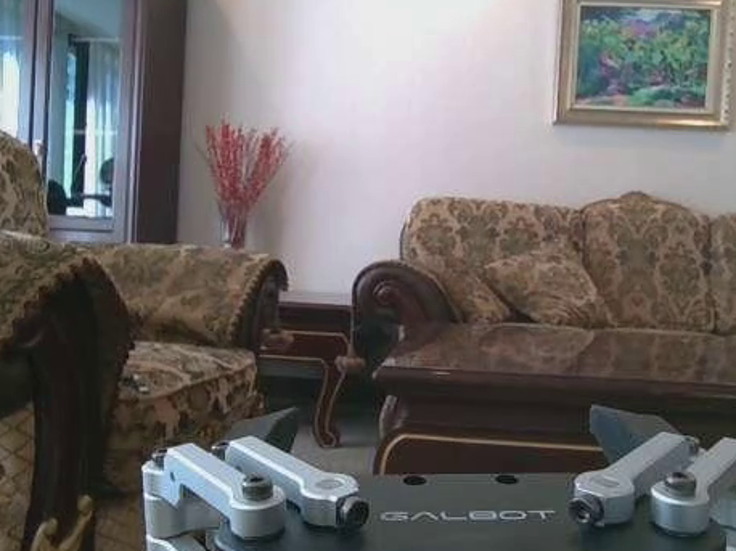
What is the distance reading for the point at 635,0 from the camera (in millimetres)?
2815

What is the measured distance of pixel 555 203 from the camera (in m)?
2.876

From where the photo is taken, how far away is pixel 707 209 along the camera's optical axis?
2786 millimetres

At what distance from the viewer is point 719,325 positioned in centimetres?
243.1

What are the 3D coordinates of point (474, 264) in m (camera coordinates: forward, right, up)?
(2.592, 0.442, 0.046)

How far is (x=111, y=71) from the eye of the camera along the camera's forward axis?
278.0cm

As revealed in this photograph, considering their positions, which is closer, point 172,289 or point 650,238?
point 172,289

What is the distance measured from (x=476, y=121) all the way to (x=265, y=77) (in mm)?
1028

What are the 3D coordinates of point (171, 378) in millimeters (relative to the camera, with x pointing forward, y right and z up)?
(1104, -334, -176)

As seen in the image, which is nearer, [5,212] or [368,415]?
[5,212]

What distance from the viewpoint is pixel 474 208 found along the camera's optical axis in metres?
2.663

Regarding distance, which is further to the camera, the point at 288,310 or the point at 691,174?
the point at 691,174

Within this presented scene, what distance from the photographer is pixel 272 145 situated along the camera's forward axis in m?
3.012

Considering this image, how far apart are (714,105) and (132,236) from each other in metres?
2.614

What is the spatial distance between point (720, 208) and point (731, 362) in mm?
2010

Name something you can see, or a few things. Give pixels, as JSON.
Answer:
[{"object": "table", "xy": [653, 365]}]

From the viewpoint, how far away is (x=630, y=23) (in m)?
2.821

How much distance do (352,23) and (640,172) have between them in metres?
1.522
